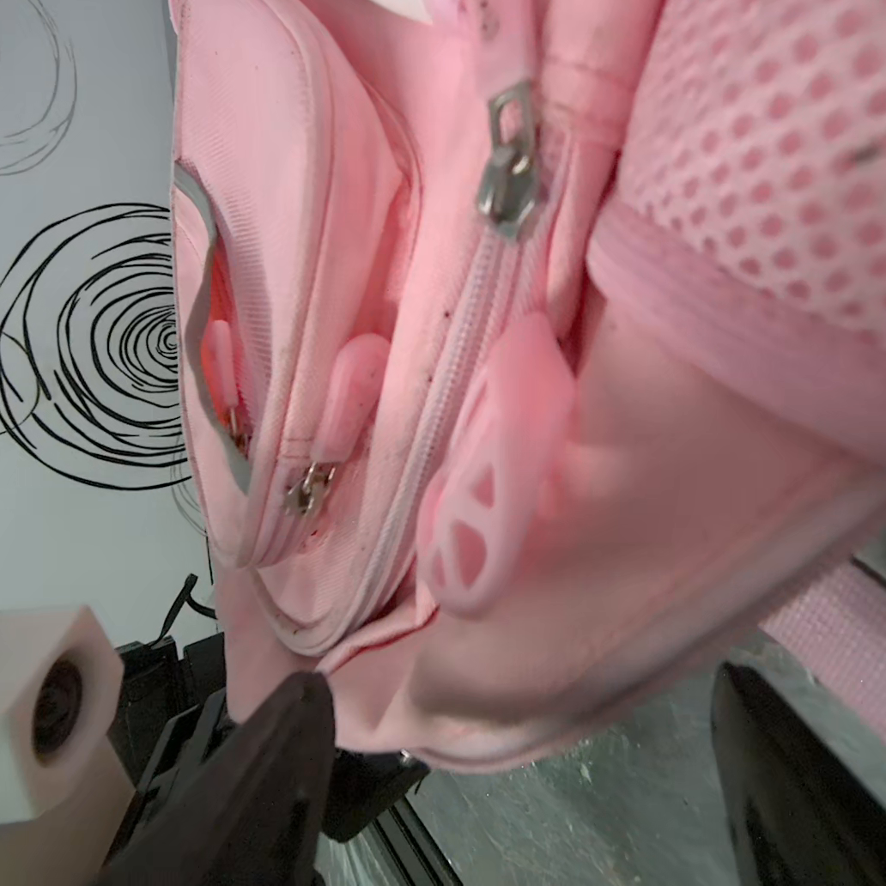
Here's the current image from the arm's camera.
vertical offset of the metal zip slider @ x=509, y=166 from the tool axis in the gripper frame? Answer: 7.5 centimeters up.
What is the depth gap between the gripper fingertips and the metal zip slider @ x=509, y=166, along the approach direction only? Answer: 1.8 centimeters.
